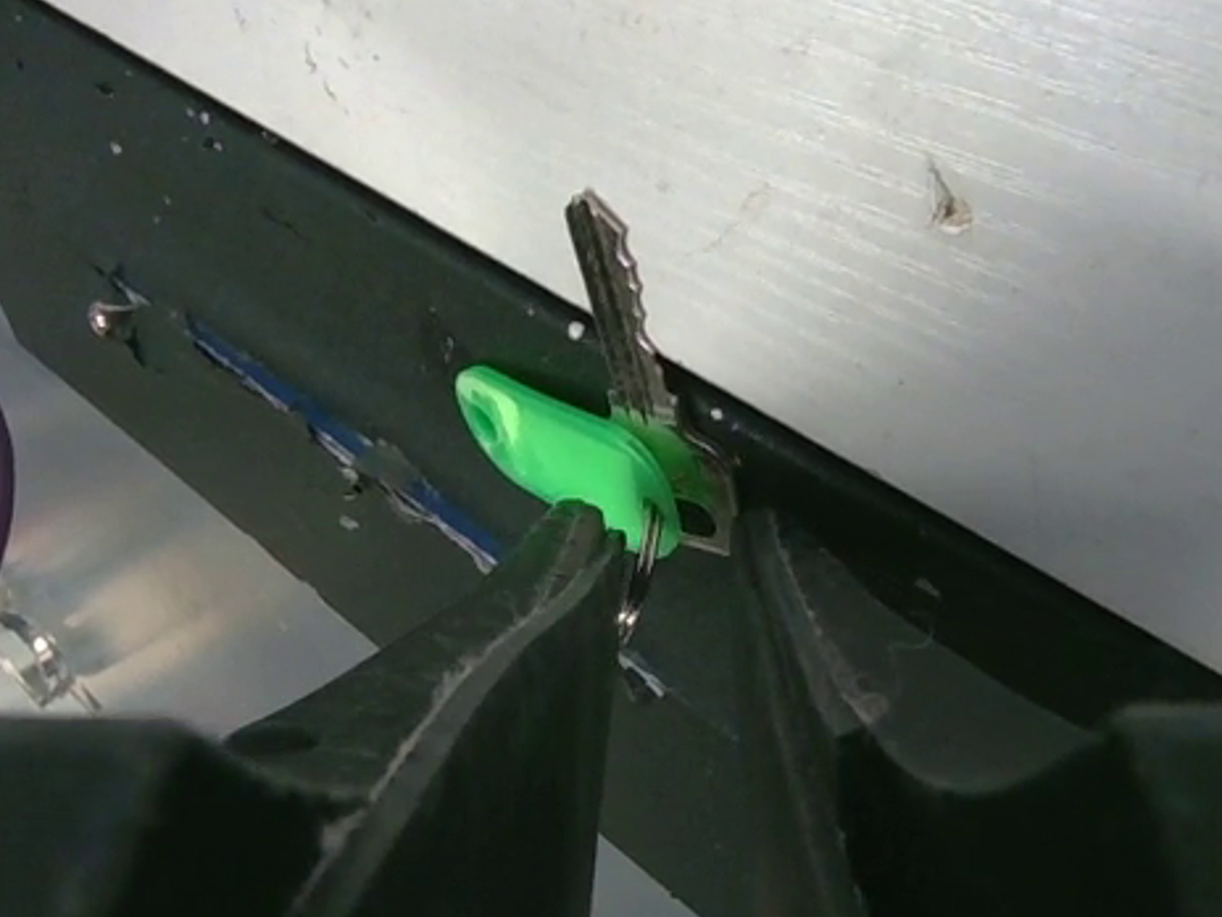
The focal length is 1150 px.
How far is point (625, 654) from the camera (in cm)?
19.0
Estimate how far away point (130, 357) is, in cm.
28.2
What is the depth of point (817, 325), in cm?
12.4
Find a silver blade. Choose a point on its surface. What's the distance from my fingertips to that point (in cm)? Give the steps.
Where the fingertips would meet: pixel (671, 518), depth: about 14.9 cm
Silver blade: pixel (643, 404), depth: about 14.9 cm
Forward = object depth - fingertip depth = 14.9 - 14.9 = 0.0 cm
Right of the fingertips: about -0.4 cm
Down from the fingertips: about -1.5 cm
Total distance = sqrt(forward^2 + right^2 + down^2) = sqrt(0.0^2 + (-0.4)^2 + (-1.5)^2) = 1.6 cm
